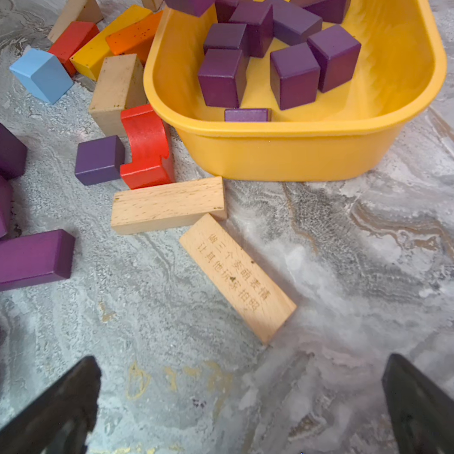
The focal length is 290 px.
By how much should the gripper move forward to bring its tips level with the light-blue block at [40, 72]? Roughly is fine. Tell me briefly. About 21 cm along the axis.
Estimate the gripper-frame move that brings the fingertips to the purple cube at [295, 68]. Roughly is fine. Tell me briefly. The purple cube at [295, 68] is 4 cm right, 8 cm up and 16 cm forward.
Gripper needs to face the yellow-orange storage bin at [326, 140]. What's the shift across and up/down? Roughly is fine. Tell me briefly. Roughly 4 cm right and 5 cm up.
What's the horizontal offset of the purple brick at [26, 261] from the tool tip in this view? Roughly is fine. Tell me briefly. My estimate is 13 cm left.
